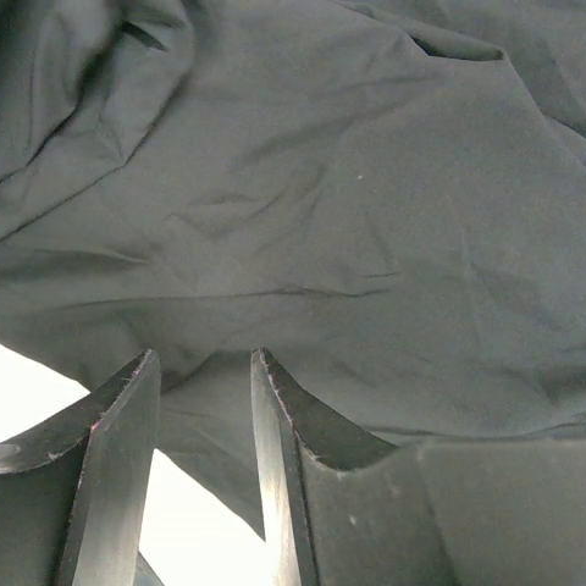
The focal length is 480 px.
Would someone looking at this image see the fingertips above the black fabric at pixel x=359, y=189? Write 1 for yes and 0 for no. 0
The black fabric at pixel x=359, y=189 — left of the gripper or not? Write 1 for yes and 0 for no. 0
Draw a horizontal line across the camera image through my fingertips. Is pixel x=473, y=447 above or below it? below
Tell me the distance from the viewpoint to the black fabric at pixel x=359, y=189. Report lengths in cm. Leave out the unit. 23.0
